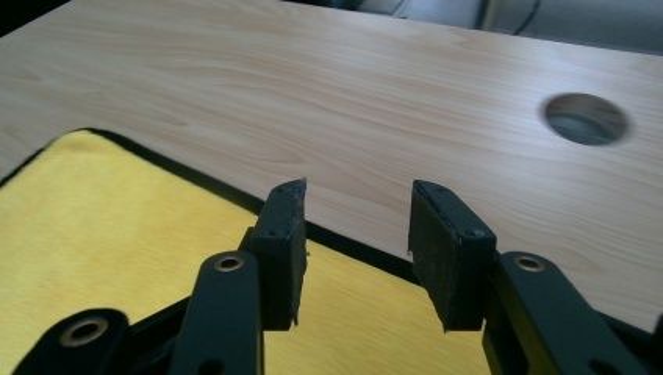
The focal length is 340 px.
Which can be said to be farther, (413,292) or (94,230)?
(94,230)

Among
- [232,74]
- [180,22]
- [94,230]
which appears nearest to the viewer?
[94,230]

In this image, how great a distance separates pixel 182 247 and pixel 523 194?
0.617 ft

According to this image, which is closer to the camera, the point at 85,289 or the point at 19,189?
the point at 85,289

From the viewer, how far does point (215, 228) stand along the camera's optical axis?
0.629ft

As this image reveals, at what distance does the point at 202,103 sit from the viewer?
0.863 feet

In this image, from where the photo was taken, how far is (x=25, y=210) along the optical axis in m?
0.219

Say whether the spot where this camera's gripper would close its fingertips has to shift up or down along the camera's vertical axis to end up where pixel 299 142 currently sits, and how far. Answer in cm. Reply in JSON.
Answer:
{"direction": "up", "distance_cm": 3.8}

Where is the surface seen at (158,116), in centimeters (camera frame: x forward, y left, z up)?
(26.0, 13.2, 5.6)

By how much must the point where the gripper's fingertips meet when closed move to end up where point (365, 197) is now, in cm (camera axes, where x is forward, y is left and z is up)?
(8.0, -1.1, 0.3)

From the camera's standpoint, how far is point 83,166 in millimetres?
237

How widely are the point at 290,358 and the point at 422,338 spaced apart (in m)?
0.058

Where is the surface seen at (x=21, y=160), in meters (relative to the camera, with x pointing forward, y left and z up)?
(0.249, 0.229, 0.021)

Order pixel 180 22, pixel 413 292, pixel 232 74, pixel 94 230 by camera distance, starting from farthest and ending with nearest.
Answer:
1. pixel 180 22
2. pixel 232 74
3. pixel 94 230
4. pixel 413 292

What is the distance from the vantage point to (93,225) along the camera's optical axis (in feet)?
0.670

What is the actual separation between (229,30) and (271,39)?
0.053 m

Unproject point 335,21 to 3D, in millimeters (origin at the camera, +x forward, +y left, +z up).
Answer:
(315, -5, 156)

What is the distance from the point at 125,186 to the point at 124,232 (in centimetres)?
3.7

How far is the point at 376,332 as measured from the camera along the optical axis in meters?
0.149

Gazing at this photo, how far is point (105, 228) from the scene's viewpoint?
201 mm

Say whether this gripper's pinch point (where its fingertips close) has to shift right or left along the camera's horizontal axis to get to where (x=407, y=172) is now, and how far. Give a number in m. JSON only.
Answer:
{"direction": "right", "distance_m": 0.036}

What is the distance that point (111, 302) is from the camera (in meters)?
0.173

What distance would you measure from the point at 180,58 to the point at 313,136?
0.172 m

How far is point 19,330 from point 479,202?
0.245 metres

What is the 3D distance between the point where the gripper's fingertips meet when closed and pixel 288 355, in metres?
0.078

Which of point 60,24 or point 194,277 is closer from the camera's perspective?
point 194,277

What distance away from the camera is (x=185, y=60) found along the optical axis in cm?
30.6
